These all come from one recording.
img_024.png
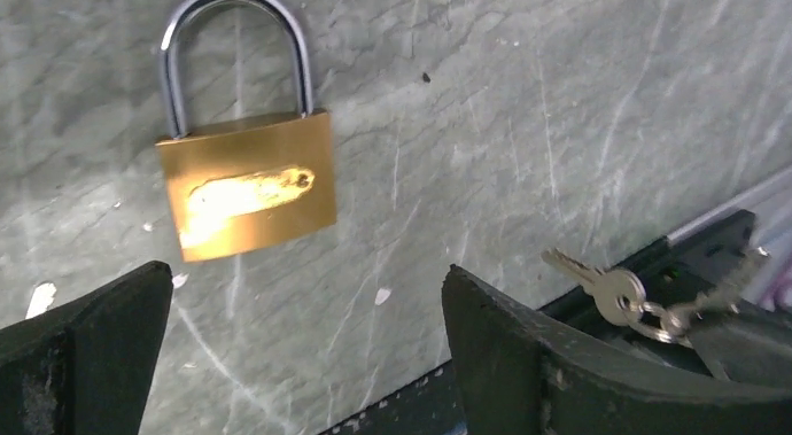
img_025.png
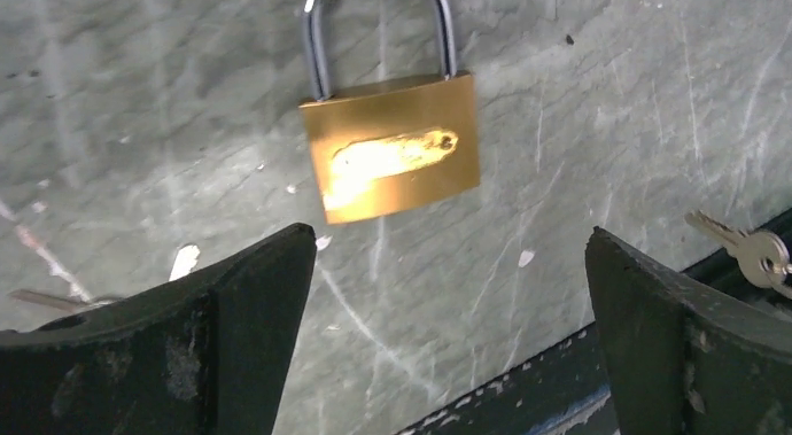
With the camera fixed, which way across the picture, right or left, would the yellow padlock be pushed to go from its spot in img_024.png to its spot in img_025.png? right
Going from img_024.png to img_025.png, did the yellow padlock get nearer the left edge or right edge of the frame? right edge
